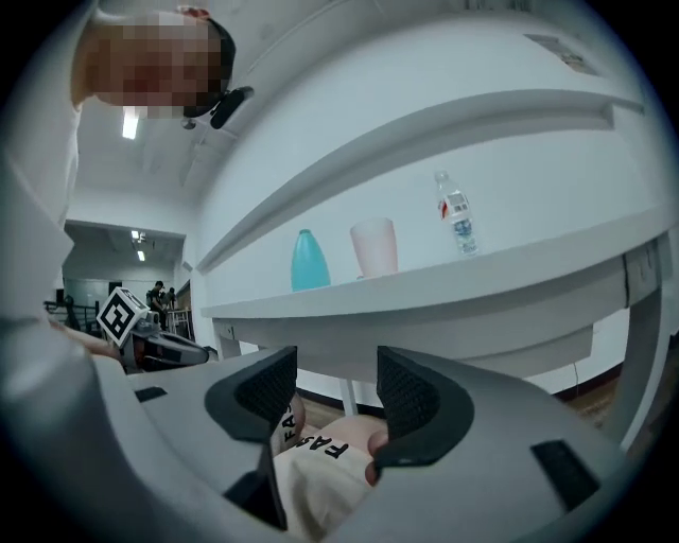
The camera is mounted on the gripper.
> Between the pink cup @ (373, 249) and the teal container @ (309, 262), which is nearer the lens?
pink cup
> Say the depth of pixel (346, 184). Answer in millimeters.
878
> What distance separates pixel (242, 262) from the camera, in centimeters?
154.2
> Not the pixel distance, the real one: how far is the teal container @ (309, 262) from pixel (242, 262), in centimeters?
155.7
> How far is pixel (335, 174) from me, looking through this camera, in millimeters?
922
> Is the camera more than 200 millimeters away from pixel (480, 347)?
nope
